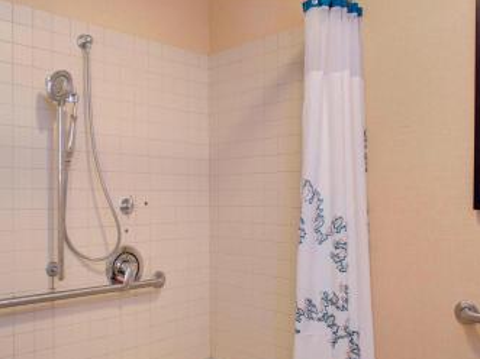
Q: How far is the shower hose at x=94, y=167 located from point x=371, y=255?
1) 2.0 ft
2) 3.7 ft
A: 2
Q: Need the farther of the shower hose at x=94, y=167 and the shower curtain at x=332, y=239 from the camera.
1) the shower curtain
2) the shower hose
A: 2
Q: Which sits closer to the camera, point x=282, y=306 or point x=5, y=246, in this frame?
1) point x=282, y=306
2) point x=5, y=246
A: 2
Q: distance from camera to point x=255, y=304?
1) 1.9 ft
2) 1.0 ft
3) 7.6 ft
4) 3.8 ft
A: 3
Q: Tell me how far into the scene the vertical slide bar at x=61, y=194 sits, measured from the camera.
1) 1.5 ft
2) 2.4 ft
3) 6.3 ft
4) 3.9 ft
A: 3
